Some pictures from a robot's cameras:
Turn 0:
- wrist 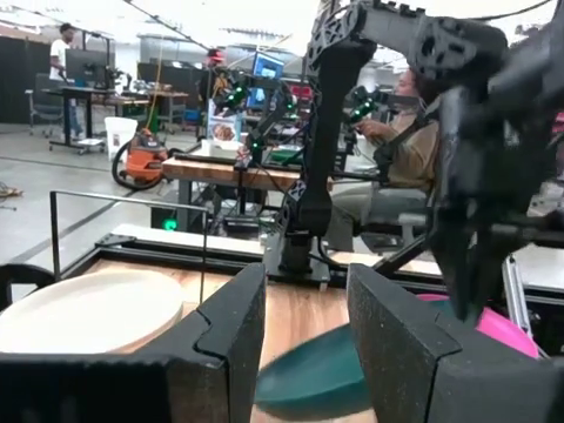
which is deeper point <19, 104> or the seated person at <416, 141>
point <19, 104>
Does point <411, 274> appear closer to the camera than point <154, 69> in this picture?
yes
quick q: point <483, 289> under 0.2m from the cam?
no
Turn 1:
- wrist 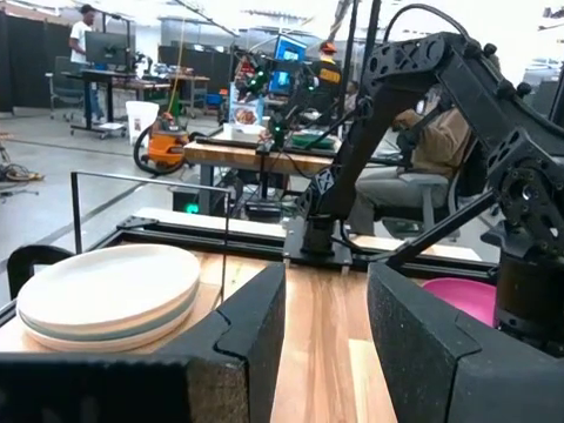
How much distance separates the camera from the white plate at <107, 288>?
0.43m
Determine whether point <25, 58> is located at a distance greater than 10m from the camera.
no
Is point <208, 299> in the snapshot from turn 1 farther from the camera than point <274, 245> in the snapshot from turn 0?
no
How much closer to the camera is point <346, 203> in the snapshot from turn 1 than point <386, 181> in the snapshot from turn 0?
1.43m
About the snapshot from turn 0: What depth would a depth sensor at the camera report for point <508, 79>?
0.29m
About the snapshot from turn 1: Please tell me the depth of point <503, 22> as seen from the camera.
3.98m
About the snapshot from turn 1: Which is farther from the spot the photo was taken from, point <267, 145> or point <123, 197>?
point <123, 197>
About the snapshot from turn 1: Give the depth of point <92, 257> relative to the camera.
0.50m
